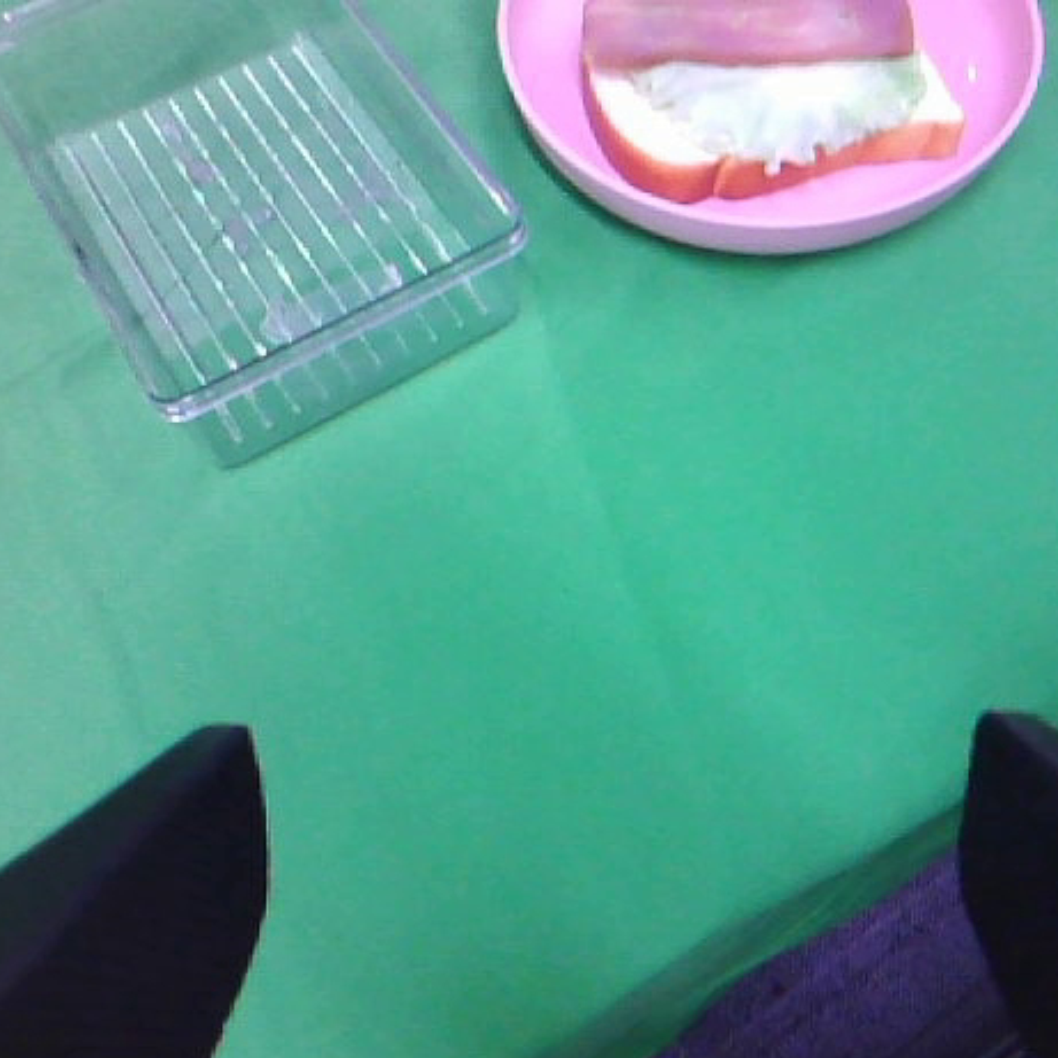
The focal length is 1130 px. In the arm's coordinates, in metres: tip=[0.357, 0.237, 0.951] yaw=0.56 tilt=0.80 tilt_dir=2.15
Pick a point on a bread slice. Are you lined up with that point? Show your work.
Bread slice: at (639, 136)
Going straight down, the gripper lands at: (602, 945)
Offset right in the picture ≈ 0.011 m
Offset up in the picture ≈ 0.282 m
Picture right, in the arm's axes = (cos(yaw), sin(yaw)) = (cos(0.56), sin(0.56)) = (0.847, 0.531)
Picture up, in the arm's axes = (-sin(yaw), cos(yaw)) = (-0.531, 0.847)
Move = offset right · picture right + offset up · picture up = 0.011 · (0.847, 0.531) + 0.282 · (-0.531, 0.847) = (-0.140, 0.245) m
Target = tip + move = (0.357, 0.237) + (-0.140, 0.245) = (0.217, 0.482) m
Distance to move = √((-0.140)² + 0.245²) = 0.282 m
Lined up (within 0.02 m)? 0.282 ≥ 0.02, so no
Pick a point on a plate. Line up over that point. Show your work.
Plate: at (985, 44)
Going straight down, the gripper lands at: (602, 945)
Offset right in the picture ≈ 0.148 m
Offset up in the picture ≈ 0.334 m
Picture right, in the arm's axes = (cos(yaw), sin(yaw)) = (cos(0.56), sin(0.56)) = (0.847, 0.531)
Picture up, in the arm's axes = (-sin(yaw), cos(yaw)) = (-0.531, 0.847)
Move = offset right · picture right + offset up · picture up = 0.148 · (0.847, 0.531) + 0.334 · (-0.531, 0.847) = (-0.052, 0.361) m
Target = tip + move = (0.357, 0.237) + (-0.052, 0.361) = (0.305, 0.598) m
Distance to move = √((-0.052)² + 0.361²) = 0.365 m
Lined up before the move (within 0.02 m)? 0.365 ≥ 0.02, so no
